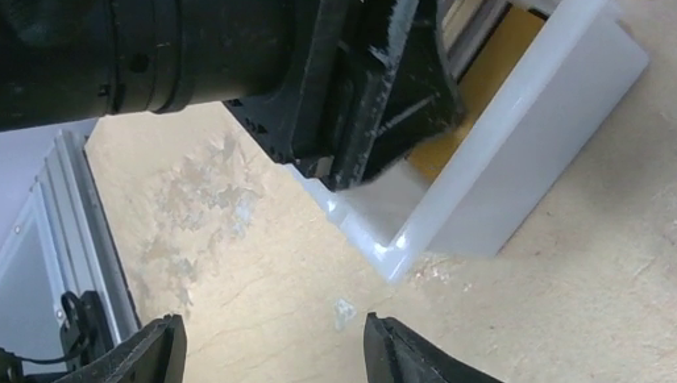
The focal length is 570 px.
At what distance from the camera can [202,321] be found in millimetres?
399

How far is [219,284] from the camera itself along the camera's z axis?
1.286ft

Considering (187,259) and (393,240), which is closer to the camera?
(393,240)

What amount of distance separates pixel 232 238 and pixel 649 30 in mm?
265

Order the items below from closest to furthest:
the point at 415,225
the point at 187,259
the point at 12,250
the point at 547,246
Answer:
1. the point at 415,225
2. the point at 547,246
3. the point at 187,259
4. the point at 12,250

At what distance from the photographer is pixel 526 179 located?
23.2cm

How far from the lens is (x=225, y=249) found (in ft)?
1.28

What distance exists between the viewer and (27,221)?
0.64 m

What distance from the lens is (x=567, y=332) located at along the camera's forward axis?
23.8 centimetres

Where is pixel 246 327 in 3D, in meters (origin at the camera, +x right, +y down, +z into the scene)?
(-0.060, 0.088, 0.366)

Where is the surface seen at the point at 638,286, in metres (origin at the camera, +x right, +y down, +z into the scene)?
(0.112, 0.036, 0.224)

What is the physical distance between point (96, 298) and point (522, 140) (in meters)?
0.41

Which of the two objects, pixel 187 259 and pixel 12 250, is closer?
pixel 187 259

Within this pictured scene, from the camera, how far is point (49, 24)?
0.12 meters

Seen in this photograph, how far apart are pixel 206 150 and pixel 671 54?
298mm

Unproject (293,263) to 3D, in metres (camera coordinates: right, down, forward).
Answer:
(-0.029, 0.044, 0.346)

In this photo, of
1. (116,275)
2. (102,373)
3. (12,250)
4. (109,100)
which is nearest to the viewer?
(102,373)

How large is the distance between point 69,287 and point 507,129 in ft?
1.59

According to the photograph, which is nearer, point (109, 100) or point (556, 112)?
point (109, 100)

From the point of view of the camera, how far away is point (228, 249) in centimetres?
38.9

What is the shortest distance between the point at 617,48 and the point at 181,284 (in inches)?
12.81

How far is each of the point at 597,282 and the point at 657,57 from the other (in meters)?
0.09

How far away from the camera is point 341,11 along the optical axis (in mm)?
167
